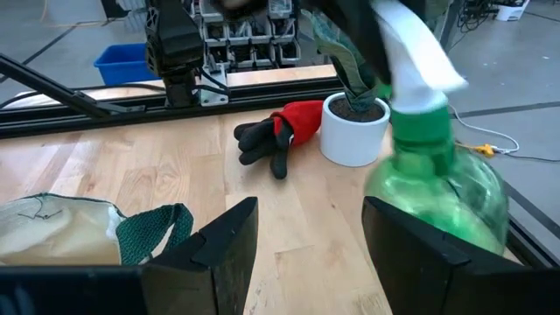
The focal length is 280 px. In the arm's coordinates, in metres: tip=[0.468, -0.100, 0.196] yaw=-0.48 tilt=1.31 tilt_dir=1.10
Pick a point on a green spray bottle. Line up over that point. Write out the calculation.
Green spray bottle: pixel (432, 179)
Spot straight below the gripper: below the picture
Offset right in the picture ≈ 0.077 m
Offset up in the picture ≈ 0.050 m
Picture right, in the arm's axes = (cos(yaw), sin(yaw)) = (cos(-0.48), sin(-0.48)) = (0.887, -0.462)
Picture up, in the arm's axes = (-sin(yaw), cos(yaw)) = (0.462, 0.887)
Move = offset right × picture right + offset up × picture up = 0.077 × (0.887, -0.462) + 0.050 × (0.462, 0.887) = (0.091, 0.009) m
Goal = tip + move = (0.468, -0.100) + (0.091, 0.009) = (0.559, -0.091) m
Distance to move = √(0.091² + 0.009²) = 0.091 m
Lined up to begin with (within 0.02 m)? 0.091 ≥ 0.02, so no
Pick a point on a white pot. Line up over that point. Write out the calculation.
White pot: pixel (351, 138)
Spot straight below the gripper: below the picture
Offset right in the picture ≈ 0.081 m
Offset up in the picture ≈ 0.253 m
Picture right, in the arm's axes = (cos(yaw), sin(yaw)) = (cos(-0.48), sin(-0.48)) = (0.887, -0.462)
Picture up, in the arm's axes = (-sin(yaw), cos(yaw)) = (0.462, 0.887)
Move = offset right × picture right + offset up × picture up = 0.081 × (0.887, -0.462) + 0.253 × (0.462, 0.887) = (0.189, 0.187) m
Goal = tip + move = (0.468, -0.100) + (0.189, 0.187) = (0.657, 0.087) m
Distance to move = √(0.189² + 0.187²) = 0.266 m
Lined up to begin with (within 0.02 m)? 0.266 ≥ 0.02, so no
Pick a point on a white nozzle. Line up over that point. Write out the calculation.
White nozzle: pixel (426, 78)
Spot straight below the gripper: below the picture
Offset right in the picture ≈ 0.056 m
Offset up in the picture ≈ 0.047 m
Picture right, in the arm's axes = (cos(yaw), sin(yaw)) = (cos(-0.48), sin(-0.48)) = (0.887, -0.462)
Picture up, in the arm's axes = (-sin(yaw), cos(yaw)) = (0.462, 0.887)
Move = offset right × picture right + offset up × picture up = 0.056 × (0.887, -0.462) + 0.047 × (0.462, 0.887) = (0.071, 0.016) m
Goal = tip + move = (0.468, -0.100) + (0.071, 0.016) = (0.539, -0.084) m
Distance to move = √(0.071² + 0.016²) = 0.073 m
Lined up to begin with (within 0.02 m)? 0.073 ≥ 0.02, so no
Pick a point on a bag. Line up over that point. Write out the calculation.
Bag: pixel (76, 248)
Spot straight below the gripper: below the picture
Offset right in the picture ≈ -0.138 m
Offset up in the picture ≈ 0.031 m
Picture right, in the arm's axes = (cos(yaw), sin(yaw)) = (cos(-0.48), sin(-0.48)) = (0.887, -0.462)
Picture up, in the arm's axes = (-sin(yaw), cos(yaw)) = (0.462, 0.887)
Move = offset right × picture right + offset up × picture up = -0.138 × (0.887, -0.462) + 0.031 × (0.462, 0.887) = (-0.108, 0.091) m
Goal = tip + move = (0.468, -0.100) + (-0.108, 0.091) = (0.360, -0.009) m
Distance to move = √((-0.108)² + 0.091²) = 0.141 m
Lined up to begin with (within 0.02 m)? 0.141 ≥ 0.02, so no
